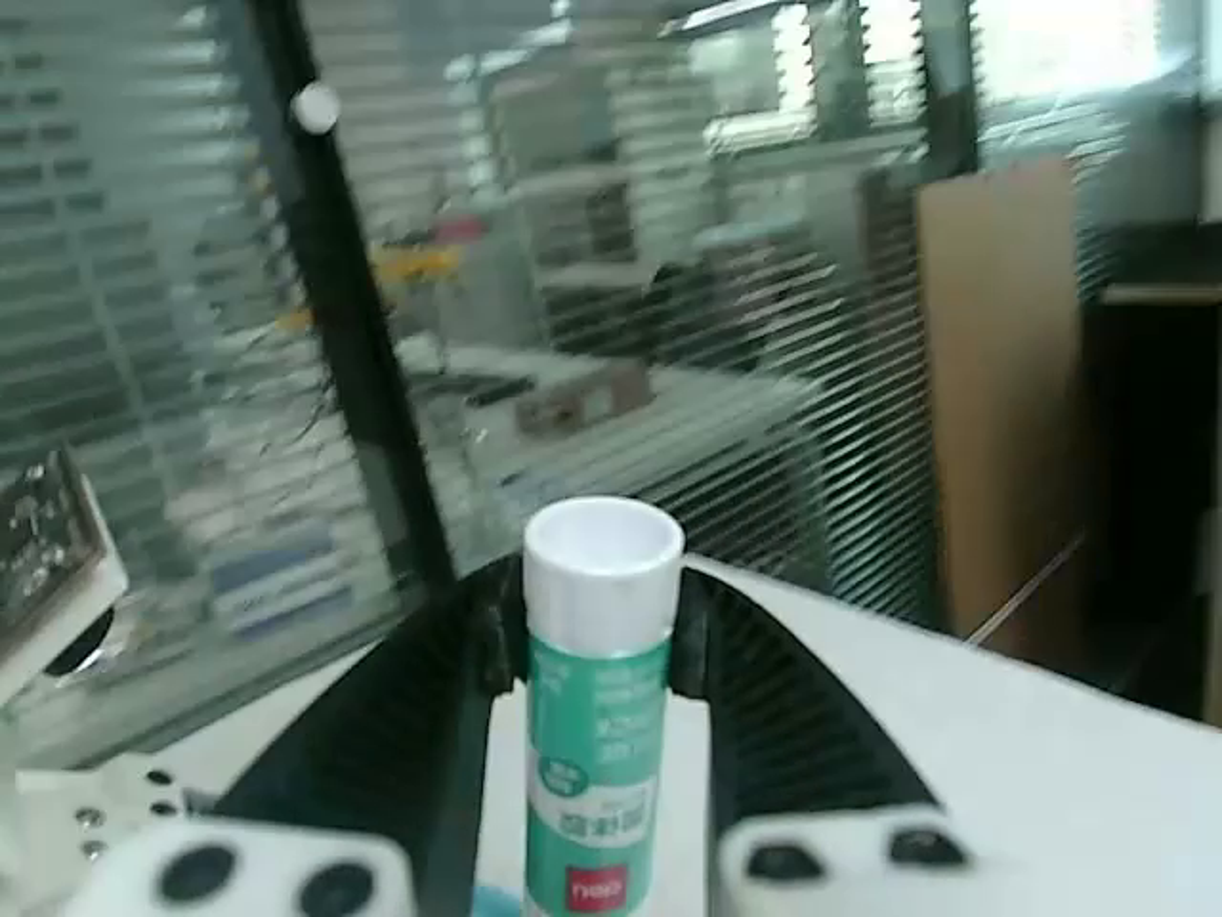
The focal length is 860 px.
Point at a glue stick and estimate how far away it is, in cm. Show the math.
Location: (600, 568)
Edge pixels: (529, 706), (663, 706)
Span in pixels = 663 - 529 = 134 px
True span: about 2.0 cm
Distance from the camera = focal length * true span / span in pixels = 860 * 2.0 / 134 = 12.8 cm
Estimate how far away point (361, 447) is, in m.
0.738
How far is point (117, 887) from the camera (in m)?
0.070
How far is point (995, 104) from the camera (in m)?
1.149
